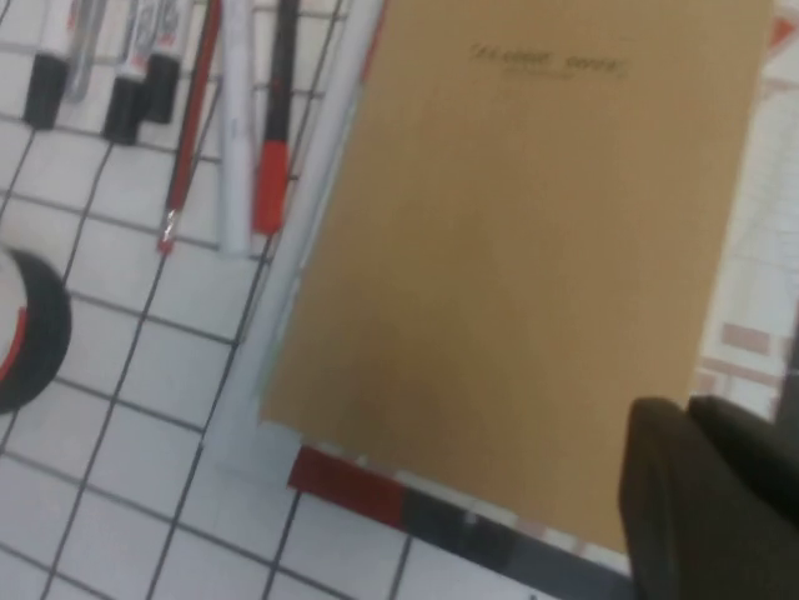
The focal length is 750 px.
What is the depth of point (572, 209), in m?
0.267
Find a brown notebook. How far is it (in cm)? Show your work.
Pixel: (537, 250)
Opposite edges: (343, 166), (713, 282)
Size in pixels = √((713 - 343)² + (282 - 166)²) = 388 px
Actual size ≈ 14.6 cm
Depth = focal length × actual size / size in pixels = 750 × 14.6 / 388 = 28.2 cm
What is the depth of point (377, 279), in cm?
29.1
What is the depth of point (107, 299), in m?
0.352
